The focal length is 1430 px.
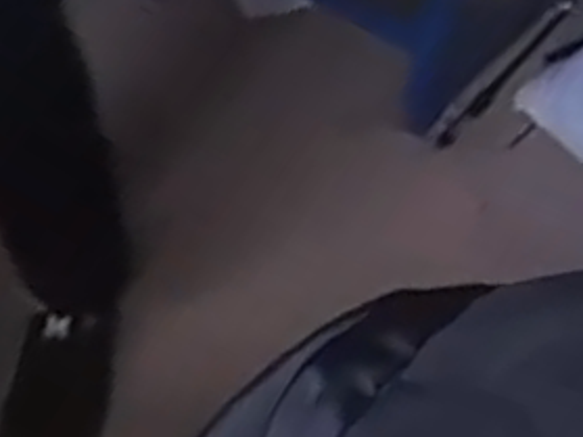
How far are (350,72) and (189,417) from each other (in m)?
0.667

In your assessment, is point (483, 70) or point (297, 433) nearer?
point (297, 433)

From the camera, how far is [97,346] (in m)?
1.442

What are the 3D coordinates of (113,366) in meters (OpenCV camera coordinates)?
(-0.181, 0.151, 1.456)

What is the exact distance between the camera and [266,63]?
1.994 metres

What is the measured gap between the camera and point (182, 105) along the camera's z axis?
2.071m

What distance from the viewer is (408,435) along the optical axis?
24.6cm

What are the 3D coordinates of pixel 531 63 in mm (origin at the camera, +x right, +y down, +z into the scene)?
(319, -205, 1890)

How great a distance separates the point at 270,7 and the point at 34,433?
2.400 feet

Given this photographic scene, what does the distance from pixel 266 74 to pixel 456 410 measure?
1.777 meters

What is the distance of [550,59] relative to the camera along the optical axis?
1878 mm

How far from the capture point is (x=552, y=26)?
1.925m

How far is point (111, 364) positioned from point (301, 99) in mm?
688

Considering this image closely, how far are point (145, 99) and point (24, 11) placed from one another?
3.235 ft

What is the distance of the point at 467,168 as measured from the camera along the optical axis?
173.3cm

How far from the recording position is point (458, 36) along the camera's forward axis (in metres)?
1.956

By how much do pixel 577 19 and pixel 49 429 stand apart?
91.1 centimetres

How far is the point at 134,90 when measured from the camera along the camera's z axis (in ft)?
6.783

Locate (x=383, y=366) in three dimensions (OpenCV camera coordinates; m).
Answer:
(0.017, 0.027, 0.259)
